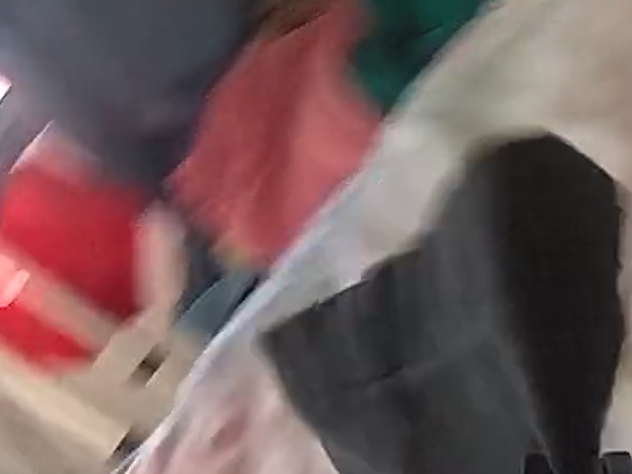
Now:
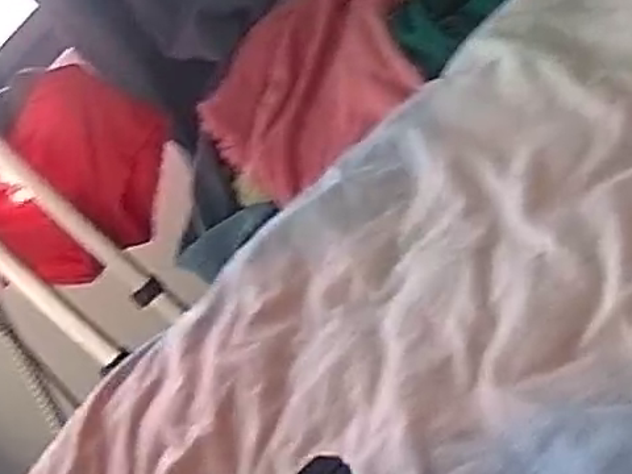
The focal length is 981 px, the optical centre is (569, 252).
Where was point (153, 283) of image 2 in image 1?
[150, 359]
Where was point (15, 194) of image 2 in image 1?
[9, 283]
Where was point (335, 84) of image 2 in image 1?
[298, 141]
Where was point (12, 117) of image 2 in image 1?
out of view
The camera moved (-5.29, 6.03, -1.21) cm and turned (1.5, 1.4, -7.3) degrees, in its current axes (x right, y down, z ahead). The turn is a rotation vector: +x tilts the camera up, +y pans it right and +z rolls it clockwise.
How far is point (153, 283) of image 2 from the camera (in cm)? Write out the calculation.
Same point in image 1: (150, 359)
Lens distortion: too large to triangulate
Depth by eye ≈ 131.7 cm
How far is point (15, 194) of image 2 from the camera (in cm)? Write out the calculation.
Same point in image 1: (9, 283)
Lens distortion: too large to triangulate
Depth by eye ≈ 120.4 cm
